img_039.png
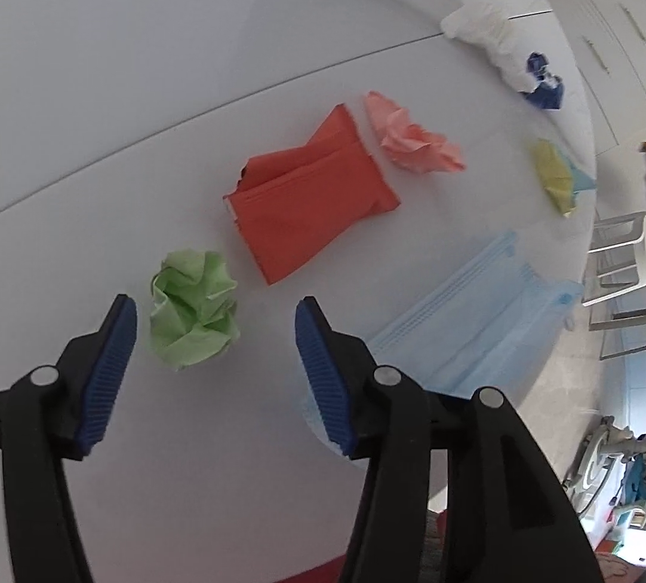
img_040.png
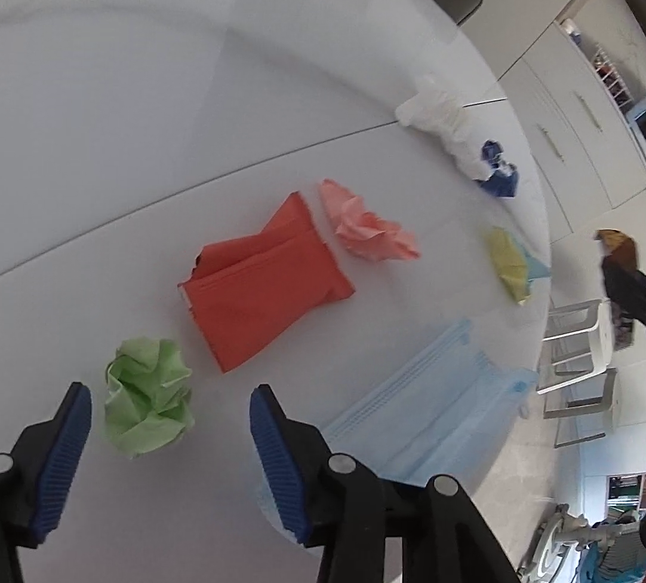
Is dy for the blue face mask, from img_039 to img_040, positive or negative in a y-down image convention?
Positive.
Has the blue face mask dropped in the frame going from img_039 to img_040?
Yes.
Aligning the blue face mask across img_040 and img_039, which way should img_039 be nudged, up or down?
Down.
